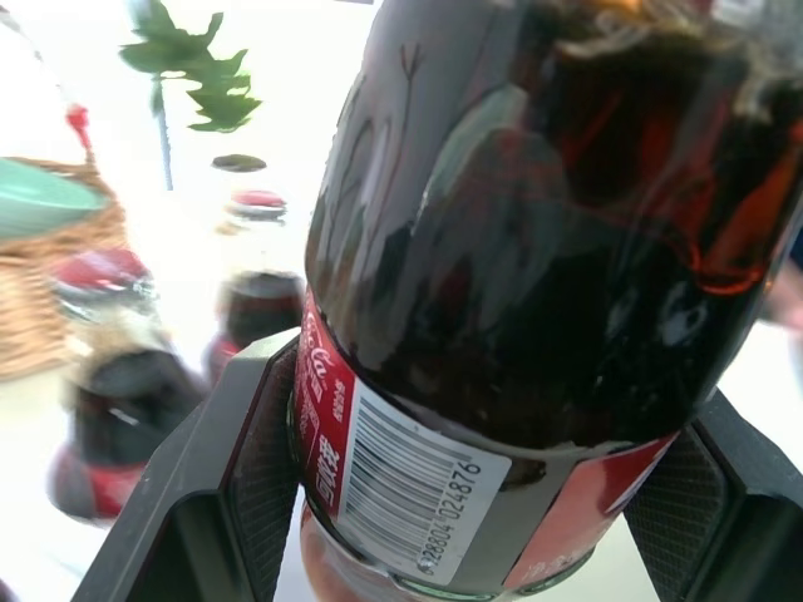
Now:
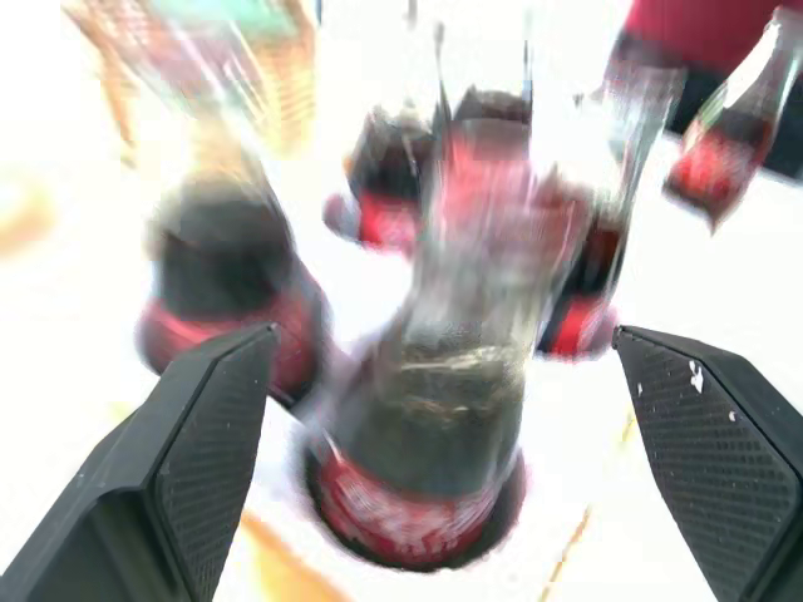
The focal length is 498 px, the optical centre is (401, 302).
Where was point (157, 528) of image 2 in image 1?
on the gripper
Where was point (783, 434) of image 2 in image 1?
on the gripper
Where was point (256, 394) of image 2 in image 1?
on the gripper
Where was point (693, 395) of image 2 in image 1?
on the gripper
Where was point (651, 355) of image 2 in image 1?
on the gripper
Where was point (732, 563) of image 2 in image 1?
on the gripper
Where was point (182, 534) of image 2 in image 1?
on the gripper
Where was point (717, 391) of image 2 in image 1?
on the gripper
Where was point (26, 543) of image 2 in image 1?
on the gripper
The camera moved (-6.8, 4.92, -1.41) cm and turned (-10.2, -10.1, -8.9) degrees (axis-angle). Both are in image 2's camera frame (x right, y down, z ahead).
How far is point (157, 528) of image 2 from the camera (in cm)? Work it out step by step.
Match in image 1: it moves with the camera, so can't triangulate
Estimated depth ≈ 5.9 cm
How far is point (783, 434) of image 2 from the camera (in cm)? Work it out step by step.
Match in image 1: it moves with the camera, so can't triangulate
Estimated depth ≈ 6.3 cm
